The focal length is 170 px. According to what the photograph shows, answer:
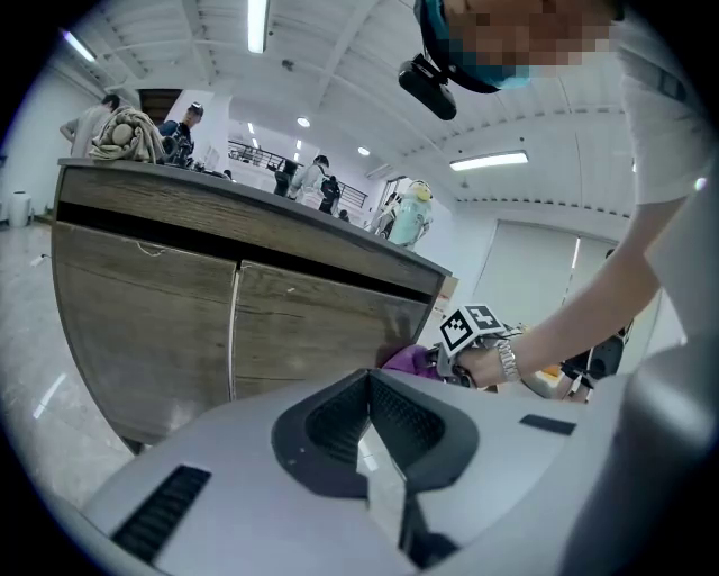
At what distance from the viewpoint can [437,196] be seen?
11.494 ft

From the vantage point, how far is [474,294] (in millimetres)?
3239

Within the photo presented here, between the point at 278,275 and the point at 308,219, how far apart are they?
0.085 metres

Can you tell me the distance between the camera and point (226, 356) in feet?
0.697

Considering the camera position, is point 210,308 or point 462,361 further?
point 462,361

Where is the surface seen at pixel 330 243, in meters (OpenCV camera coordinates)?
(-0.044, -0.060, 0.232)

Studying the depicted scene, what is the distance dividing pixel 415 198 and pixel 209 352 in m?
0.529

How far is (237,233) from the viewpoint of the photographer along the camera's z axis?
0.174 meters

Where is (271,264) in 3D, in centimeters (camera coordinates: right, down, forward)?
(-12.3, -2.9, 21.4)

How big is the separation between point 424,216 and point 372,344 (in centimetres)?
33.7

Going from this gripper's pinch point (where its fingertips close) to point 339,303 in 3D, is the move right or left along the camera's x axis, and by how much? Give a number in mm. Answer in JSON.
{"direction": "left", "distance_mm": 44}

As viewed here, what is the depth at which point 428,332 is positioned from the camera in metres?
2.405

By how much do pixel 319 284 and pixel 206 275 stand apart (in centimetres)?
15.7

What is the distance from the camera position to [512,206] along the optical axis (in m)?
2.619

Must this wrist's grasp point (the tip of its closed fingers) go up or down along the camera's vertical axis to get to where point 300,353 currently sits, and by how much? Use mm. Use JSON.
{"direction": "down", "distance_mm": 62}

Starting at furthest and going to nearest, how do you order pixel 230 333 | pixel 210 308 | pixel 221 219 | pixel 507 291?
pixel 507 291
pixel 230 333
pixel 210 308
pixel 221 219

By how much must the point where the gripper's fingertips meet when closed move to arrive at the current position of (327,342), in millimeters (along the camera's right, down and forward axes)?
(-68, 46, 177)

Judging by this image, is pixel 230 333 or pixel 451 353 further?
pixel 451 353

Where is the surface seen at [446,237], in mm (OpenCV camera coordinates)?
(2120, -1212, 3909)

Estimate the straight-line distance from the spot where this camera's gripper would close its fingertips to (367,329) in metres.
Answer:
0.209

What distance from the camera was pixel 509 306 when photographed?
8.606 feet

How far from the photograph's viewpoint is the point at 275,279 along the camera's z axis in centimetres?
21.9

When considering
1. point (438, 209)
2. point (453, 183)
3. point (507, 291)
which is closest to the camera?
point (507, 291)

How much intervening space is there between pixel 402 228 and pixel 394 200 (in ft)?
0.290

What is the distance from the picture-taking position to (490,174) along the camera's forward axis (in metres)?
2.250

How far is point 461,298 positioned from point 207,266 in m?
4.055

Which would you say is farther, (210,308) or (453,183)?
(453,183)
